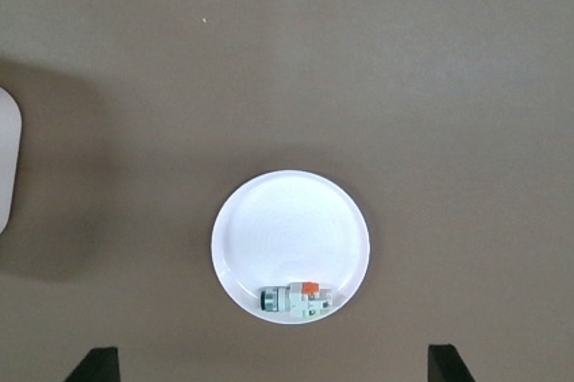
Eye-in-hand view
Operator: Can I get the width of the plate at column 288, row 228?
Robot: Approximately 18 centimeters
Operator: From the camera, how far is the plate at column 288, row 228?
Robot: Approximately 62 centimeters
